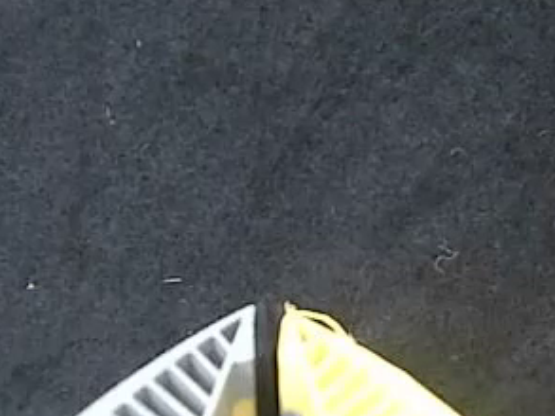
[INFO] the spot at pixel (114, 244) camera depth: 0.162 m
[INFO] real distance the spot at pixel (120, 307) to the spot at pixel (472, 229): 0.067 m
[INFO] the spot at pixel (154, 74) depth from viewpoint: 0.172 m
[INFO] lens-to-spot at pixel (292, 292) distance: 0.158 m
